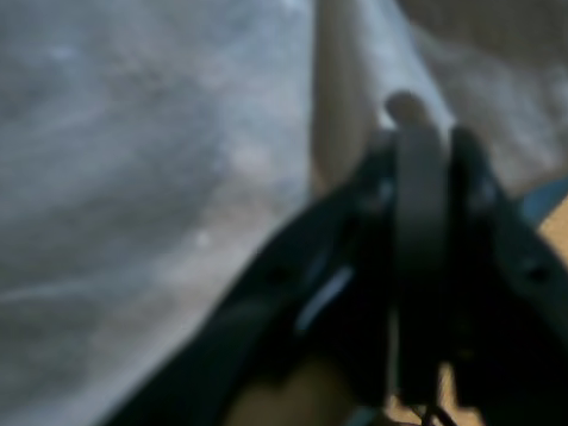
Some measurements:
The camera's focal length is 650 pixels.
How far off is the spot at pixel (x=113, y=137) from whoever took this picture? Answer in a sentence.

In camera coordinates, the spot at pixel (x=113, y=137) has a depth of 7.2 in.

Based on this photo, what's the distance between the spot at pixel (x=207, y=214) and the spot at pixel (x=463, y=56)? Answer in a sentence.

The distance of the spot at pixel (x=207, y=214) from the spot at pixel (x=463, y=56) is about 3.4 in.

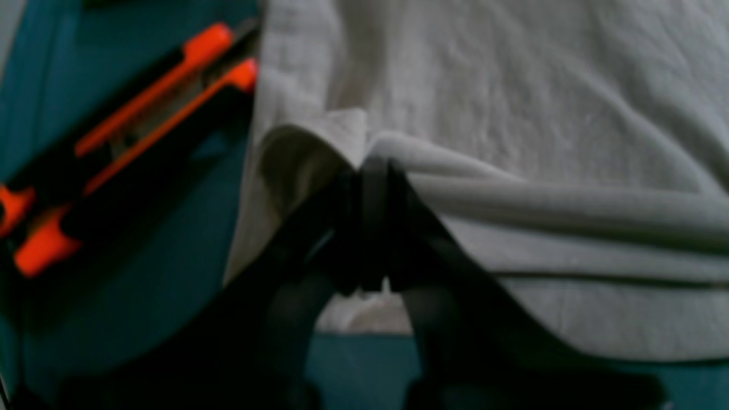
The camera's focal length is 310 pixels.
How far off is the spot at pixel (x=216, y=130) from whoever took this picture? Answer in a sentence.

In camera coordinates, the spot at pixel (x=216, y=130) has a depth of 5.6 in.

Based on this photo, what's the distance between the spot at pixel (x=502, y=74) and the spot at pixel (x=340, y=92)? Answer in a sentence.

The distance of the spot at pixel (x=502, y=74) from the spot at pixel (x=340, y=92) is about 3.3 in.

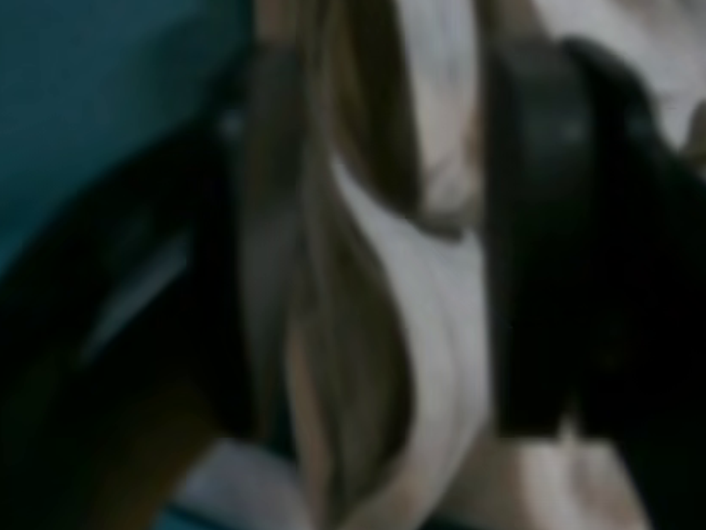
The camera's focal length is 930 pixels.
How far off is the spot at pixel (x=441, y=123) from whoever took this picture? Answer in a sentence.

In camera coordinates, the spot at pixel (x=441, y=123) has a depth of 6.8 in.

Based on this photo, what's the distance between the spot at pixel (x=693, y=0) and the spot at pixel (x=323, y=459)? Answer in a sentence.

The distance of the spot at pixel (x=693, y=0) from the spot at pixel (x=323, y=459) is about 4.8 in.

